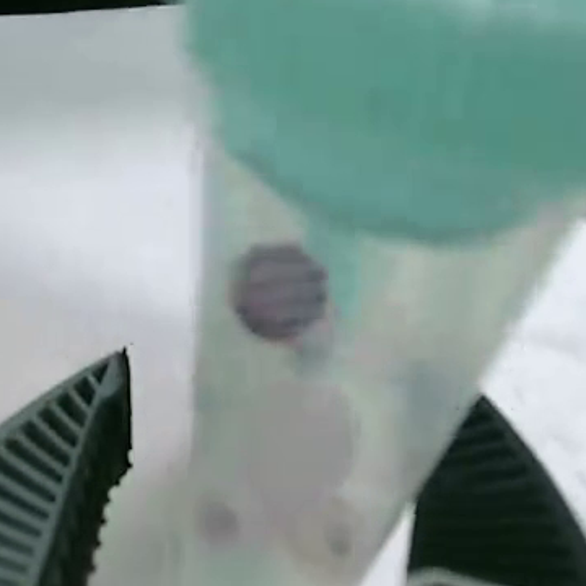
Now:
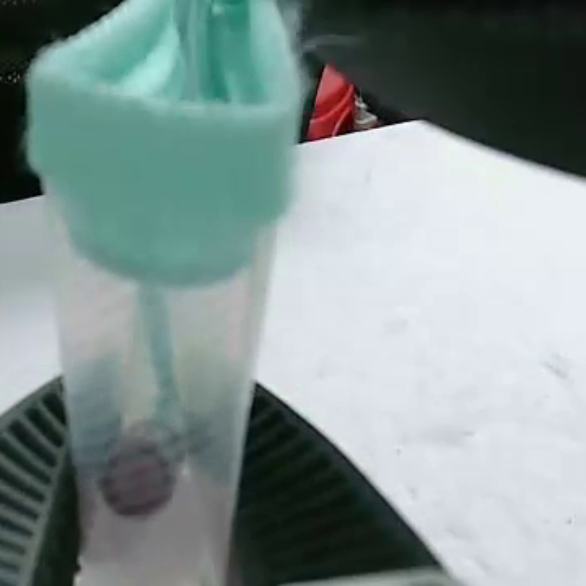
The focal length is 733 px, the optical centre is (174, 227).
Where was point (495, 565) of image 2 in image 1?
out of view
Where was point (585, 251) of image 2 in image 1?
out of view
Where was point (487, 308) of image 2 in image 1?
out of view
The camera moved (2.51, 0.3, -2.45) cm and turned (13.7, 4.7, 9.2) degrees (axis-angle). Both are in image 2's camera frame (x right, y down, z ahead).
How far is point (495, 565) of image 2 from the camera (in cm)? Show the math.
In image 1: out of view, so can't triangulate
Depth by eye: about 25.5 cm
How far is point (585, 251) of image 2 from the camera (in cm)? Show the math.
In image 1: out of view, so can't triangulate
Depth by eye: about 40.4 cm
